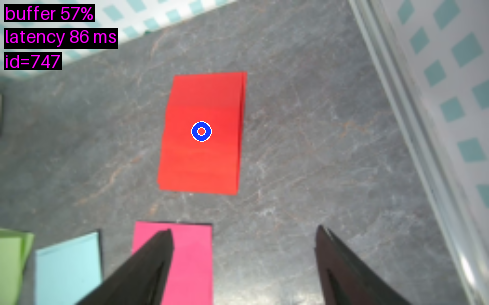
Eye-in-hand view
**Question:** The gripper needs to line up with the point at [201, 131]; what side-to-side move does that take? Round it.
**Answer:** 8 centimeters to the left

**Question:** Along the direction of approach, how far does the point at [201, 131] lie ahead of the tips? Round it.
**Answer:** 24 centimeters

